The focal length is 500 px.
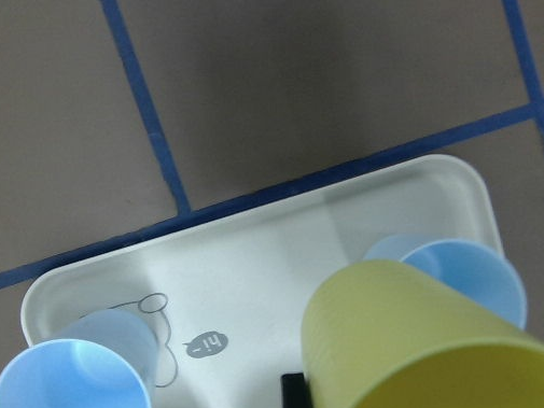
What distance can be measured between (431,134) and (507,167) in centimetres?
5.6

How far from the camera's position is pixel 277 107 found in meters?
0.316

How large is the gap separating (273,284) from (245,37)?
0.510 feet

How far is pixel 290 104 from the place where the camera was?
12.44 inches

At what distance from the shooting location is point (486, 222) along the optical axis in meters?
0.323

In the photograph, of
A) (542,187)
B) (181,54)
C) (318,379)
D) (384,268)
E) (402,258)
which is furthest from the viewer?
(542,187)

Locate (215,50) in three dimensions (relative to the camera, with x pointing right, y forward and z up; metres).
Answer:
(-0.034, 0.310, 0.094)

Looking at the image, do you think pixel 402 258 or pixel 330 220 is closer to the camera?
pixel 402 258

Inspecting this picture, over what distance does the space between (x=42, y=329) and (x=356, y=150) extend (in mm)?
230

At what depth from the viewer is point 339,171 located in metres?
0.322

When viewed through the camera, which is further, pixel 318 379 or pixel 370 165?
pixel 370 165

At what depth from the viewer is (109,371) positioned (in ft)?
1.033

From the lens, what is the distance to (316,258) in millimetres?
321

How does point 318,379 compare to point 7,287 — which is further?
point 7,287

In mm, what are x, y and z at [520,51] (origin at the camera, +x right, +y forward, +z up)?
(158, 322, 97)

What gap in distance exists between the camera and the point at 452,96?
322 millimetres

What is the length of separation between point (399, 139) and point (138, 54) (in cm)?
17.1

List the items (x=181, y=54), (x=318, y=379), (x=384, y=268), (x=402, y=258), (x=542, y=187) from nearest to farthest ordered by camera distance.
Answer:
(x=318, y=379)
(x=384, y=268)
(x=402, y=258)
(x=181, y=54)
(x=542, y=187)

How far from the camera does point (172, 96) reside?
0.311 m

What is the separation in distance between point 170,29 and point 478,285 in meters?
0.234

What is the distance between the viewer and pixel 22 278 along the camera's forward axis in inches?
12.37

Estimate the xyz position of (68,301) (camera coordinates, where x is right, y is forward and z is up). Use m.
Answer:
(-0.129, 0.313, -0.062)

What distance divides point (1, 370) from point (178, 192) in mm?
163
